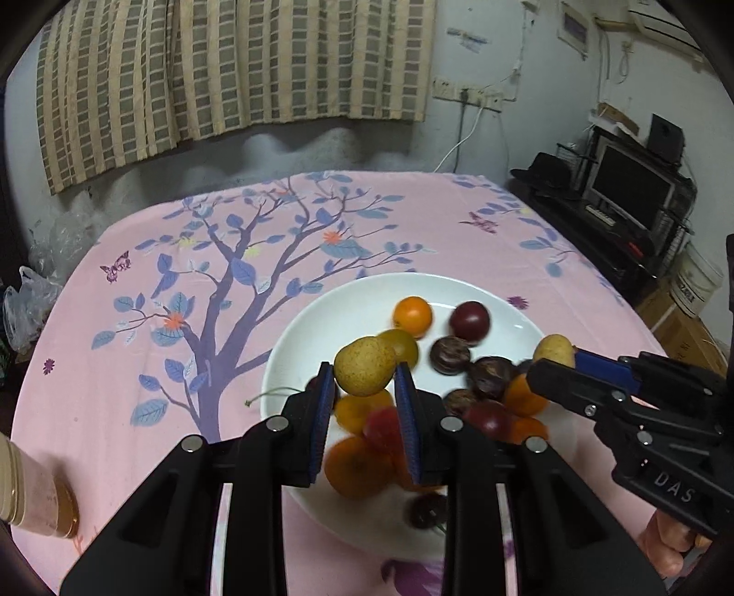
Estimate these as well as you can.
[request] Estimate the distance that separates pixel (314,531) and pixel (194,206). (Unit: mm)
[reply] 527 millimetres.
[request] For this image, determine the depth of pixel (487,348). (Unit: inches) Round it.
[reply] 10 inches.
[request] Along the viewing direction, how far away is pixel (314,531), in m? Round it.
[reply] 0.14 metres.
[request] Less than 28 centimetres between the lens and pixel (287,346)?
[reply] Yes.
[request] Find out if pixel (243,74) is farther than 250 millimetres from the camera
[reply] Yes.
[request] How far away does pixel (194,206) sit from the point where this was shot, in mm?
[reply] 438 millimetres.
